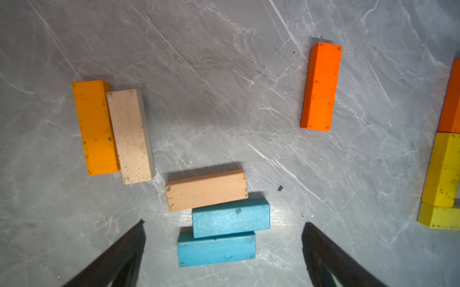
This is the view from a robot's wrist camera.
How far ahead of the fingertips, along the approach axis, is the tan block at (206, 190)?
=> approximately 2.9 in
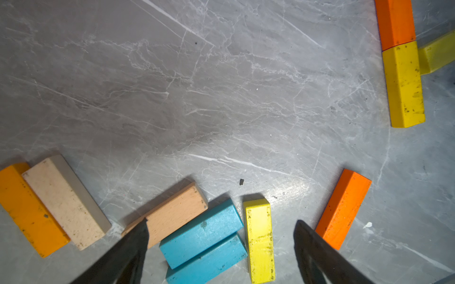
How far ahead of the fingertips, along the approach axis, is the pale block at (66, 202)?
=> approximately 2.0 in
